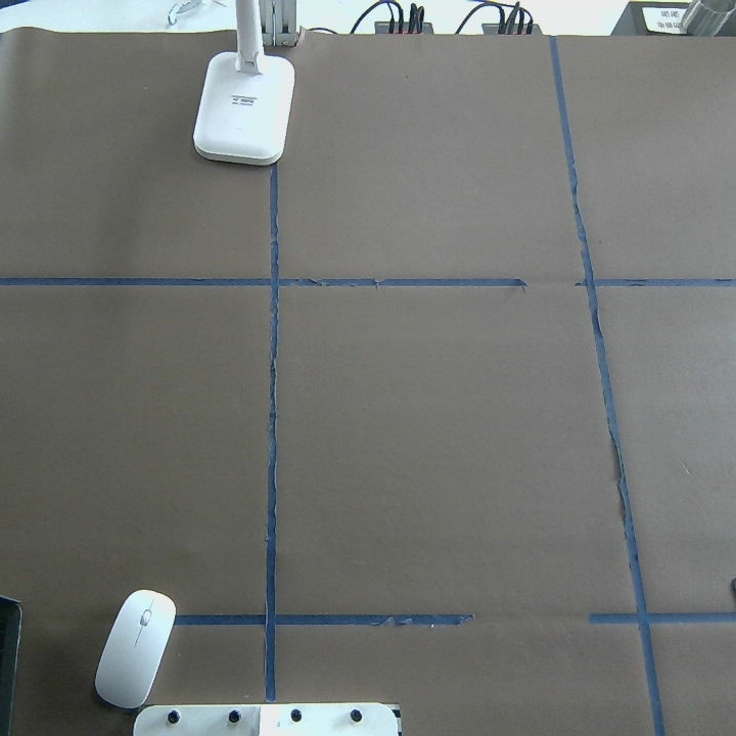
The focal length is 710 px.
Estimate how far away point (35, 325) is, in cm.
87.0
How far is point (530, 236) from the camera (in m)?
0.927
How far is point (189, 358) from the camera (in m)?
0.859
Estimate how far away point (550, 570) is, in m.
0.775
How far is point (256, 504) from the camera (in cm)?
79.6
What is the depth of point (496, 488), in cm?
80.6
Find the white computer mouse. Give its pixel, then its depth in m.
(142, 627), 0.729 m
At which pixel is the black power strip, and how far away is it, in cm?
(416, 21), 110.7 cm
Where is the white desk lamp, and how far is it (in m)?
(242, 117), 0.957 m
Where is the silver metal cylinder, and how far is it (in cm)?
(705, 17), 107.8 cm
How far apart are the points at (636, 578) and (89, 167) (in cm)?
82.9
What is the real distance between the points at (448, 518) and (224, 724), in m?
0.315
